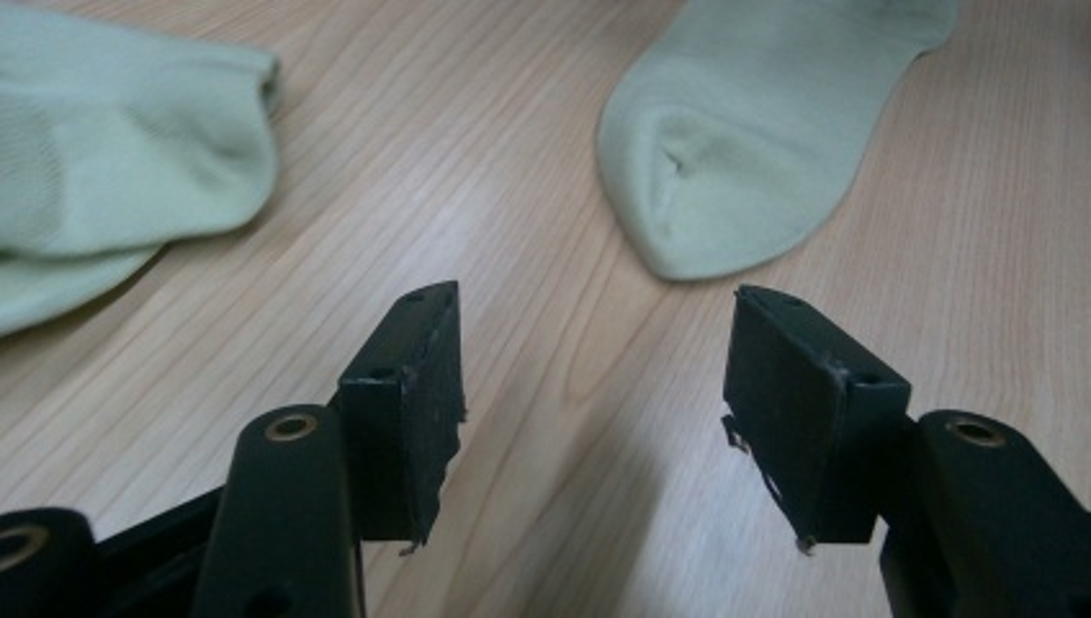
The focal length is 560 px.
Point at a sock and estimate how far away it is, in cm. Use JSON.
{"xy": [739, 114], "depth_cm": 17.4}
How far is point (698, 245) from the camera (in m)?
0.148
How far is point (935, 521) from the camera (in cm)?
5.8
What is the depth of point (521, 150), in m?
0.162
